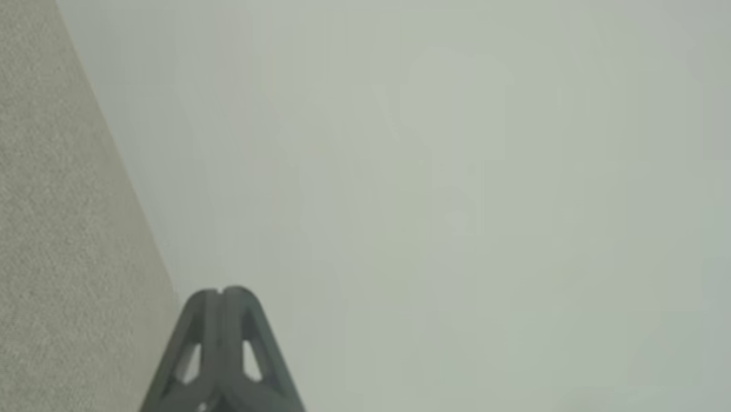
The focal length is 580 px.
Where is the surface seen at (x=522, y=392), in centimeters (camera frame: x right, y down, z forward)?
(22.7, 27.5, 88.5)

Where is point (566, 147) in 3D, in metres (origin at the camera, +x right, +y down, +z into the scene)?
(0.213, -0.061, 0.687)

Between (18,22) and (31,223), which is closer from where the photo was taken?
(31,223)

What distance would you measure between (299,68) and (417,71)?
0.12 metres

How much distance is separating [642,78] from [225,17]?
42.3 centimetres

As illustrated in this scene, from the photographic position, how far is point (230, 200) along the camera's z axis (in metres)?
0.67

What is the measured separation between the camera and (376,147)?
65.9cm

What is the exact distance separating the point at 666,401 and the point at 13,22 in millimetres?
952

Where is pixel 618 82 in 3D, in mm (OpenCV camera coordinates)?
(251, -122, 655)

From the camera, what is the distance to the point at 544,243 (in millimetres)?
749

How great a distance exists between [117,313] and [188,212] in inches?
14.95

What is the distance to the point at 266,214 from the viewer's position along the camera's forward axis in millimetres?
687

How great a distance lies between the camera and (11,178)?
22.8cm

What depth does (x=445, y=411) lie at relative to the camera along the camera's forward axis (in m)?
0.90

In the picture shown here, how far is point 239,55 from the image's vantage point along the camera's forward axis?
1.939ft

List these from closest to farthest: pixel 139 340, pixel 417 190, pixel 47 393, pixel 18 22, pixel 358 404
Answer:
pixel 47 393 < pixel 18 22 < pixel 139 340 < pixel 417 190 < pixel 358 404

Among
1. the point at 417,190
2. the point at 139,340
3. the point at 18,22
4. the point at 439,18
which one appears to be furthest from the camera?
the point at 417,190

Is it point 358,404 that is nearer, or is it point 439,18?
point 439,18

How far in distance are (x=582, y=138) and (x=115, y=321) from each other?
1.791 feet

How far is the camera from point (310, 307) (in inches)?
30.25

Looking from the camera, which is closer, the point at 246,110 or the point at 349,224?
the point at 246,110

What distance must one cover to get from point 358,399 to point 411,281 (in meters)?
0.23

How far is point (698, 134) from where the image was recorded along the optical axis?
2.282 ft
